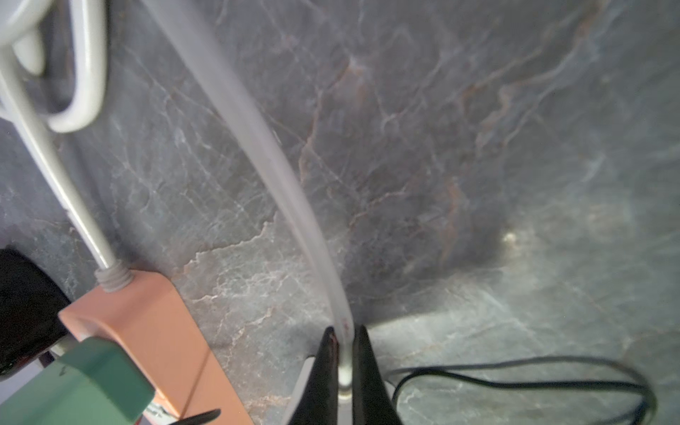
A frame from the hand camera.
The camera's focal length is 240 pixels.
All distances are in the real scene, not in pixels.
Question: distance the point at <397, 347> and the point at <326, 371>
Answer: ~3.8 cm

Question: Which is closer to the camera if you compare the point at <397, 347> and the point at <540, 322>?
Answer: the point at <540, 322>

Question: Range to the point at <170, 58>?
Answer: ~7.5 cm

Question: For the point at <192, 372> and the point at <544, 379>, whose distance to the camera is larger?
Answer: the point at <192, 372>

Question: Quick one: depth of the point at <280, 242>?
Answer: ~9.5 cm

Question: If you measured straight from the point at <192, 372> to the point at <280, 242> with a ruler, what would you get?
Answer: ~11.3 cm

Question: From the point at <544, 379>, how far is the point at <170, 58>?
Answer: ~16.0 cm

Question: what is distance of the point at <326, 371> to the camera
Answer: ~7.6 cm

